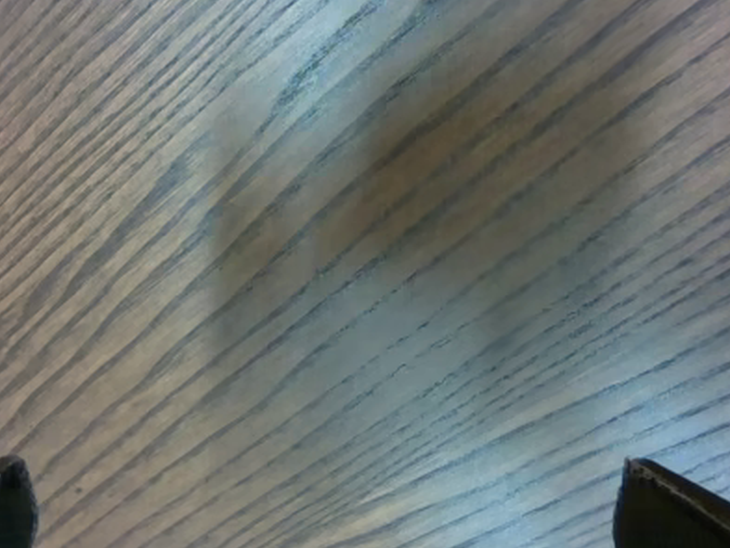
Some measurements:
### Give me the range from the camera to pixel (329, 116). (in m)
Around 0.159 m.

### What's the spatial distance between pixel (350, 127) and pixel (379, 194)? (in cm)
My estimate is 2.0 cm.

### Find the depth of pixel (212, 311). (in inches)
Close to 7.1 in.

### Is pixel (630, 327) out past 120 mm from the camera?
Yep.

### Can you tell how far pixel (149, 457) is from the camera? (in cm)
Its depth is about 19.9 cm.

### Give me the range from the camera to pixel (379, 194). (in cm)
That's 16.4 cm.

